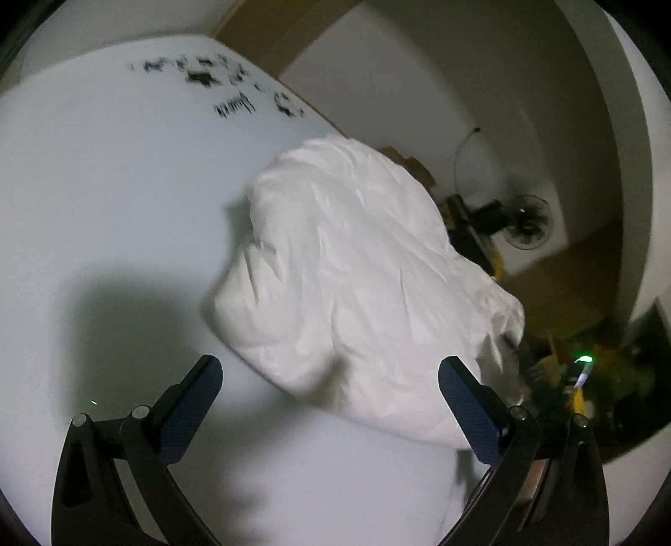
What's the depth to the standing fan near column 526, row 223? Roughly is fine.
135 cm.

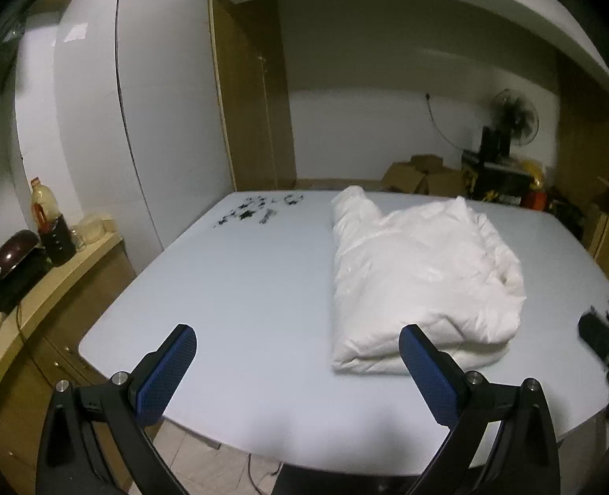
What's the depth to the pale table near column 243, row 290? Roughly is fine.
44 cm.

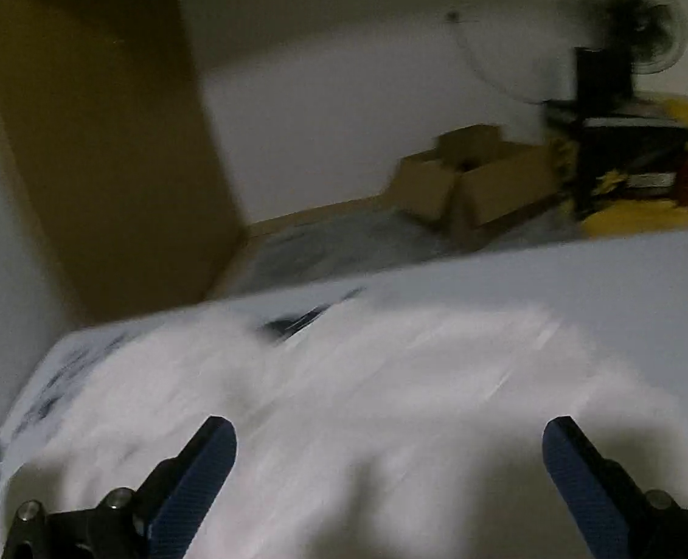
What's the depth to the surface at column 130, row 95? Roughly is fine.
91 cm.

